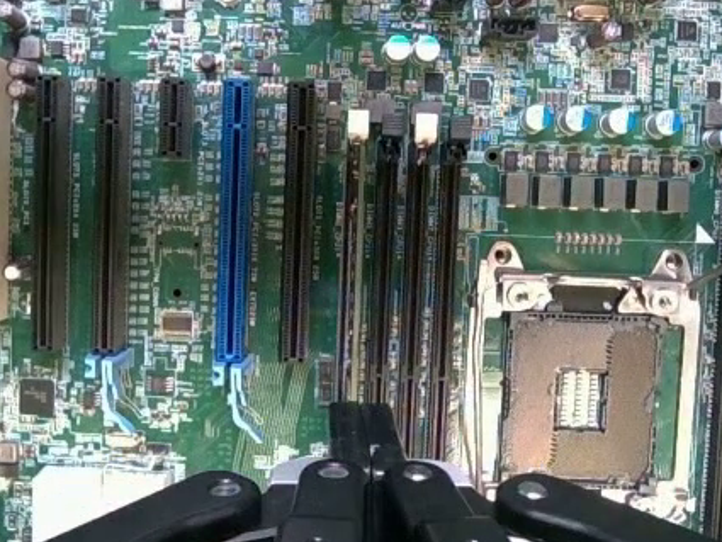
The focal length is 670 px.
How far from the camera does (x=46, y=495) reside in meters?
0.219

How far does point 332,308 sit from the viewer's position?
224 millimetres

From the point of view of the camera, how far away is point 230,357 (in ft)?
0.700

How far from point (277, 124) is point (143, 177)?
48 millimetres

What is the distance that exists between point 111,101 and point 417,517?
16.4 cm

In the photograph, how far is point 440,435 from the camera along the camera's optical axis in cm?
22.8

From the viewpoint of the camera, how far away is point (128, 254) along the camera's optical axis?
217 millimetres

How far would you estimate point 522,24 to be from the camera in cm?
21.0

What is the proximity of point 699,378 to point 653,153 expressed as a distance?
0.076m

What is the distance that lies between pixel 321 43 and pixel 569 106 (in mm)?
84

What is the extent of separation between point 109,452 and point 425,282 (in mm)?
122

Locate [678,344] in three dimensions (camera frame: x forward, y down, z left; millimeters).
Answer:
(231, 24, -105)

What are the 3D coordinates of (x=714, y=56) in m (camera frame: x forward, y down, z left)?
(0.223, -0.070, -0.115)

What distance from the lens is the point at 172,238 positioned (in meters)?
0.219

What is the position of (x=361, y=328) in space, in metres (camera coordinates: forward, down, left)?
(0.223, 0.019, 0.000)

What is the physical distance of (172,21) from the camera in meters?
0.212

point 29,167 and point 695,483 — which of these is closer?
point 29,167

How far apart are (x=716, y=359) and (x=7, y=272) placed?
0.233 m

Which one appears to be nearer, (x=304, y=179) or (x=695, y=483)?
(x=304, y=179)

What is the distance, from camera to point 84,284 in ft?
0.715

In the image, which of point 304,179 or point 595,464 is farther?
point 595,464
